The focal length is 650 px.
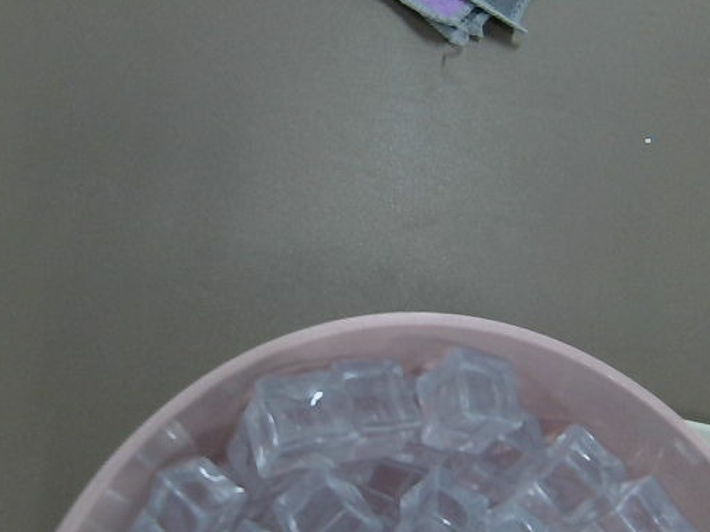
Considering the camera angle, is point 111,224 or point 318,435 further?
point 111,224

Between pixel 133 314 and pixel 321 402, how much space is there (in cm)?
12.0

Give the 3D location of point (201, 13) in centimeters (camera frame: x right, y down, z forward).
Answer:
(-7.5, -12.3, 31.9)

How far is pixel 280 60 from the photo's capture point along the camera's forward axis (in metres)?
0.318

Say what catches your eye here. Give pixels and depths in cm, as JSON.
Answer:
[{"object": "ice", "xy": [439, 517], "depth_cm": 19.8}]

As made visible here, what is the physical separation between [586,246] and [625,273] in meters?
0.022

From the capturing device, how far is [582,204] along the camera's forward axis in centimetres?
32.0

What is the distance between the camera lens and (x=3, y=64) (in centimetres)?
29.1

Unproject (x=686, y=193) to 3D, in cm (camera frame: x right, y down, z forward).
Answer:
(16.4, -3.6, 33.4)

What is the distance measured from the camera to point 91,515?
0.148 m

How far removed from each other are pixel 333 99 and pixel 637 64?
0.548 ft

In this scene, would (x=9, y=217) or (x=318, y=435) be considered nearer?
(x=318, y=435)

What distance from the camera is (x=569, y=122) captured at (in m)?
0.335

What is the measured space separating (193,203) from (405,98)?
0.116 metres

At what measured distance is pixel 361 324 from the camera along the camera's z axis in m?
0.173

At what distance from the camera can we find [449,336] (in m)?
0.183

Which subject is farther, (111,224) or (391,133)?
(391,133)

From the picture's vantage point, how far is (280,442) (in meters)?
0.166
